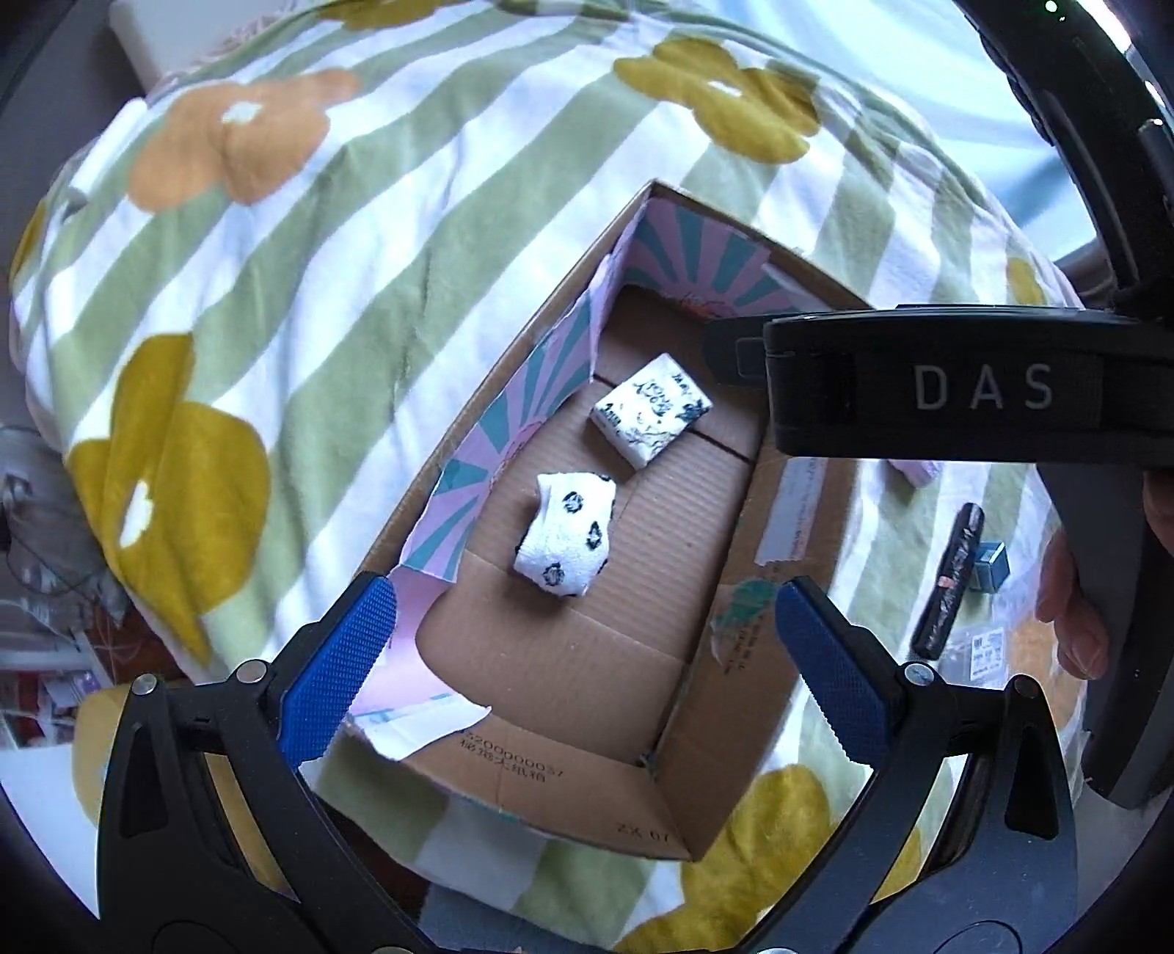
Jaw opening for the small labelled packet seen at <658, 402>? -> about 4.5cm
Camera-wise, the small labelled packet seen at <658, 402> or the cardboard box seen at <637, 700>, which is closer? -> the cardboard box
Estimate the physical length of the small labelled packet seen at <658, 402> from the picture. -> about 6.6cm
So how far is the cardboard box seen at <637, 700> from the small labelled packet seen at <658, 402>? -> about 17.9cm
